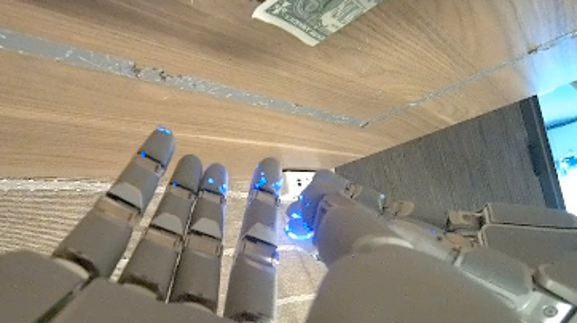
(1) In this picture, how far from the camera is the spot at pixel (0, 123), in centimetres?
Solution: About 27.4cm from the camera.
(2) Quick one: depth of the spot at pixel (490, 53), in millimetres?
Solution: 430mm, roughly.
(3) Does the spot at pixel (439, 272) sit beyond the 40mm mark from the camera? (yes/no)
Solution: Yes
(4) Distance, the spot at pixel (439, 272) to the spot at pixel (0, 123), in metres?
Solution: Roughly 0.342m in a straight line.
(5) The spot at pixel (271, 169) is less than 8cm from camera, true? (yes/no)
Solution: No
